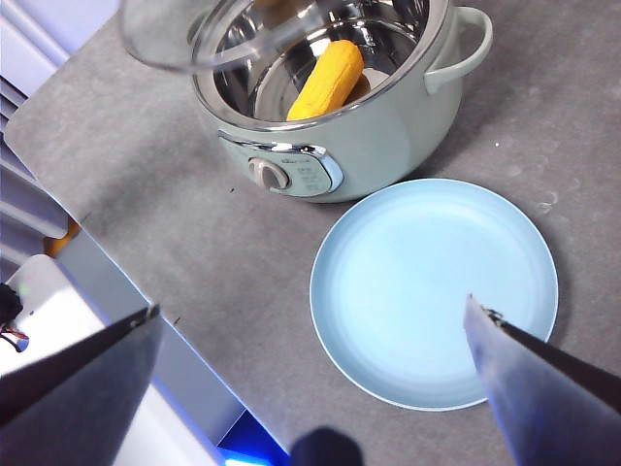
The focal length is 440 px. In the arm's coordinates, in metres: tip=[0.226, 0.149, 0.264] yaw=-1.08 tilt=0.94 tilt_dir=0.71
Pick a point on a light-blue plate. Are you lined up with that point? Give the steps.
Light-blue plate: pixel (423, 243)
Spot straight below the gripper: (405, 424)
Gap right in the image ≈ 0.031 m
Gap up in the image ≈ 0.150 m
Image right, in the arm's axes = (cos(yaw), sin(yaw)) = (cos(-1.08), sin(-1.08)) = (0.471, -0.882)
Image up, in the arm's axes = (-sin(yaw), cos(yaw)) = (0.882, 0.471)
Move = gap right × image right + gap up × image up = 0.031 × (0.471, -0.882) + 0.150 × (0.882, 0.471) = (0.147, 0.043) m
Target = tip + move = (0.226, 0.149) + (0.147, 0.043) = (0.373, 0.192) m
Length of the move = √(0.147² + 0.043²) = 0.153 m
Lined up (within 0.02 m)? 0.153 ≥ 0.02, so no
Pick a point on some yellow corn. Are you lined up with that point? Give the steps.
Yellow corn: pixel (335, 75)
Spot straight below the gripper: (405, 424)
Gap right in the image ≈ -0.028 m
Gap up in the image ≈ 0.288 m
Image right, in the arm's axes = (cos(yaw), sin(yaw)) = (cos(-1.08), sin(-1.08)) = (0.471, -0.882)
Image up, in the arm's axes = (-sin(yaw), cos(yaw)) = (0.882, 0.471)
Move = gap right × image right + gap up × image up = -0.028 × (0.471, -0.882) + 0.288 × (0.882, 0.471) = (0.241, 0.160) m
Target = tip + move = (0.226, 0.149) + (0.241, 0.160) = (0.467, 0.309) m
Length of the move = √(0.241² + 0.160²) = 0.289 m
Lined up (within 0.02 m)? 0.289 ≥ 0.02, so no
